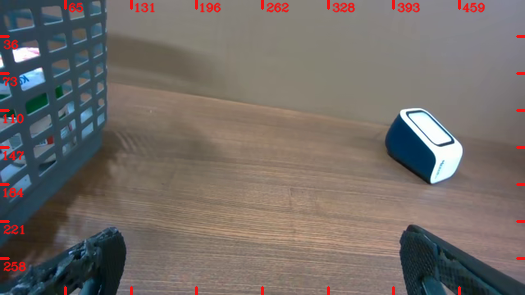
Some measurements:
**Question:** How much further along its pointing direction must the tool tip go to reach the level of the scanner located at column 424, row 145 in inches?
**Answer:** 12.9 inches

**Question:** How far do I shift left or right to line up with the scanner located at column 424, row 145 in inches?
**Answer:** Right by 10.5 inches

